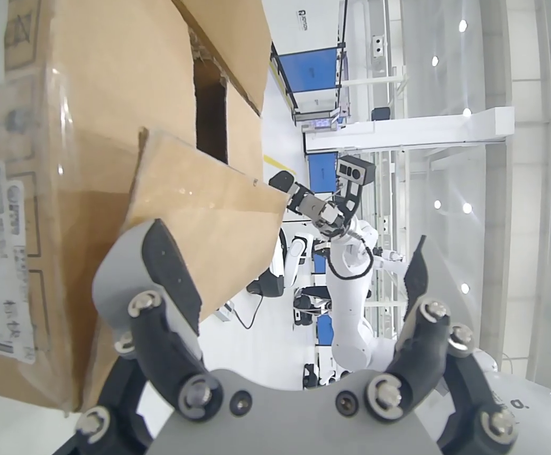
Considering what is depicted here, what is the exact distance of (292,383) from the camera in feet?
12.329

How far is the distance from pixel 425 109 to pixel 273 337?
17.620 feet

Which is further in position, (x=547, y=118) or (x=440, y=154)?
(x=440, y=154)

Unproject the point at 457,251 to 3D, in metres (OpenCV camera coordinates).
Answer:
(4.074, 0.537, 5.315)

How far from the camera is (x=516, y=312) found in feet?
13.795

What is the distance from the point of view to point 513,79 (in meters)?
3.701

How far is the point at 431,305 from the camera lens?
0.077 m

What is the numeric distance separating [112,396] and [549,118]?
622.5 centimetres

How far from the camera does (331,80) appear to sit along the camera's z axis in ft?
13.359

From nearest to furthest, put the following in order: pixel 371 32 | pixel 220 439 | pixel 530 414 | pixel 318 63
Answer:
pixel 220 439 → pixel 530 414 → pixel 318 63 → pixel 371 32

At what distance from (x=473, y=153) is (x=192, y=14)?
625.2cm

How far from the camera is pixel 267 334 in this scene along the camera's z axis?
9.721 ft

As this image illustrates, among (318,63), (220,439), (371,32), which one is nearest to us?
(220,439)

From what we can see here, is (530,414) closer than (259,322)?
Yes

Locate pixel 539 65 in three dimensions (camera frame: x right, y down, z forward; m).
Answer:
(4.462, -2.775, 3.549)

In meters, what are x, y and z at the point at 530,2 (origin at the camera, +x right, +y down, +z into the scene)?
(4.303, -3.861, 3.394)

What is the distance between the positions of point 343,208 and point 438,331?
400 mm

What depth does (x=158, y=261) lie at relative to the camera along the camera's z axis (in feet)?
0.318

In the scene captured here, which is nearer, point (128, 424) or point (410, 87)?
point (128, 424)

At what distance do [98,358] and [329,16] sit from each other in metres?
3.762

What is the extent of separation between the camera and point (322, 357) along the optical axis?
5.157 m

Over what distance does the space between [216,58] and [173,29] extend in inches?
3.39

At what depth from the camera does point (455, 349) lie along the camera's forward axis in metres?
0.072
